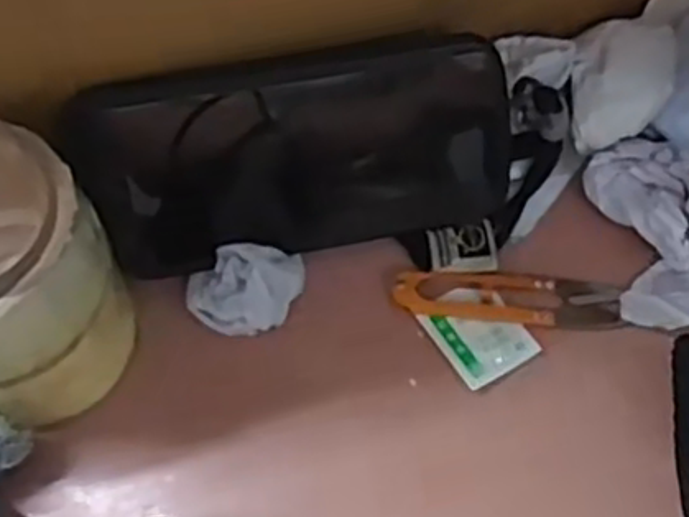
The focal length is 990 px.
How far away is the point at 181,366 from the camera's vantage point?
421mm

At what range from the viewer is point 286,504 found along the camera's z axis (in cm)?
38.8

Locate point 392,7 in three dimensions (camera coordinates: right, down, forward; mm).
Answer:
(20, -100, 404)

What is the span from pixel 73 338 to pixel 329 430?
0.104m

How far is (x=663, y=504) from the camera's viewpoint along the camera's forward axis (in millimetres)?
359

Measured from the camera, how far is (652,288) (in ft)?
1.351

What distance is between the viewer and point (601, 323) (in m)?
0.405

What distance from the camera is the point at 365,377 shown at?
0.411m

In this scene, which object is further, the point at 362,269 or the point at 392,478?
the point at 362,269

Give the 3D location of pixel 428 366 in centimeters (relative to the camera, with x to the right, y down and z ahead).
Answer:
(3.5, 4.5, 40.7)

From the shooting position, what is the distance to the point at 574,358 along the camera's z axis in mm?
400

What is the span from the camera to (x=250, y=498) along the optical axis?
1.287 feet

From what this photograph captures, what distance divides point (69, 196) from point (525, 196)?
189 millimetres

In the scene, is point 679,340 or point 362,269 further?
point 362,269

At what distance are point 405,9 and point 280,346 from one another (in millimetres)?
147

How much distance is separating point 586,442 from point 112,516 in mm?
187

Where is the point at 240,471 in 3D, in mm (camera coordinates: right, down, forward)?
(-41, 85, 400)

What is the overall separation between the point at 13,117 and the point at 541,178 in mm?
215

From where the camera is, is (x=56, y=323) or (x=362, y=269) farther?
(x=362, y=269)

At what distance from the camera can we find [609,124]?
418mm

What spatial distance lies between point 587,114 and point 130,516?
0.817 ft
